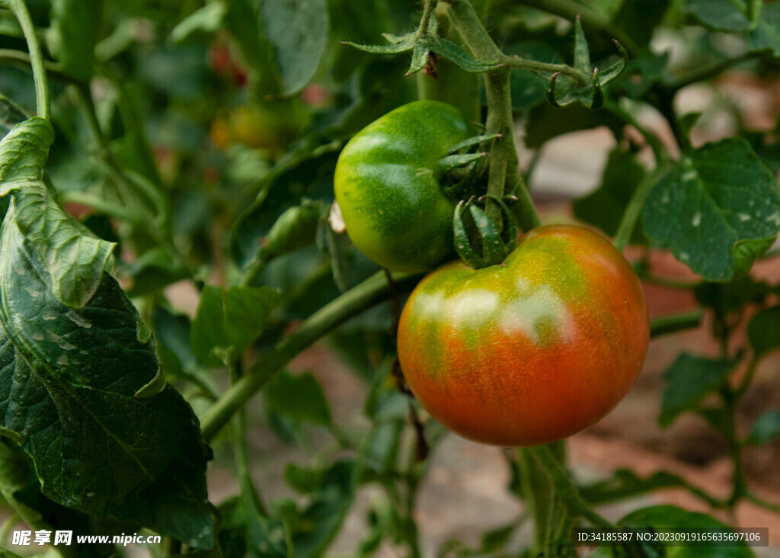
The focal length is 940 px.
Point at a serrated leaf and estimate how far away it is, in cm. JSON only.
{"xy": [229, 322], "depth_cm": 33.1}
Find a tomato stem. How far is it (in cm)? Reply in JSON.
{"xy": [299, 343], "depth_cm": 33.4}
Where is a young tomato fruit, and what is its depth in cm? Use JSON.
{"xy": [526, 338], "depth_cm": 26.4}
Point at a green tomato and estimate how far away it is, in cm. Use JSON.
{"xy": [401, 187], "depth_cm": 27.3}
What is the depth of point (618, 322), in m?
0.271
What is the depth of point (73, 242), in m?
0.259
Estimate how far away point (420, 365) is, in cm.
27.9
